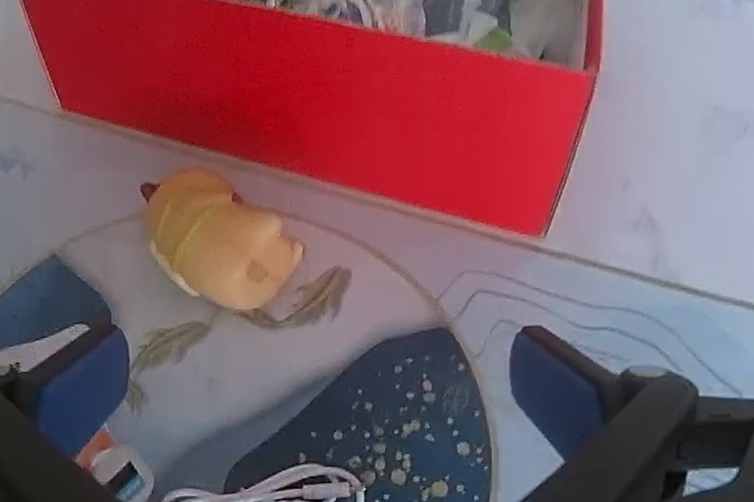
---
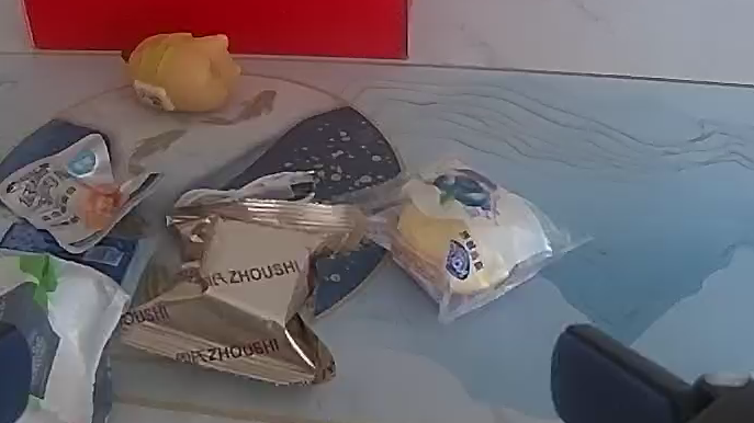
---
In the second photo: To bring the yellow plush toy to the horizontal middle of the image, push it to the right.
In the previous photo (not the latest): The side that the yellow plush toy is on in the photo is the left.
